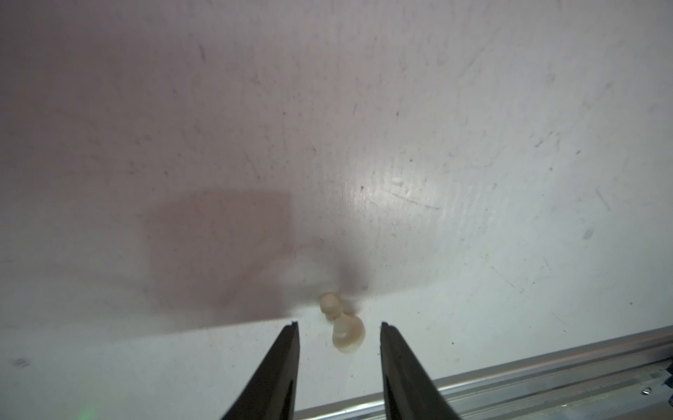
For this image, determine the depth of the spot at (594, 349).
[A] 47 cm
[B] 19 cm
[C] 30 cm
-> B
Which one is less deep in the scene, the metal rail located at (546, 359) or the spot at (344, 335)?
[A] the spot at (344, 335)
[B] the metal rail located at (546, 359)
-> A
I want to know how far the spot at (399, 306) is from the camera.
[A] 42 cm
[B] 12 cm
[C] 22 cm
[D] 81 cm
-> B
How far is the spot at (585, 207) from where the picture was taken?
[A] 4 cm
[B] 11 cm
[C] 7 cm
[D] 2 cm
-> B
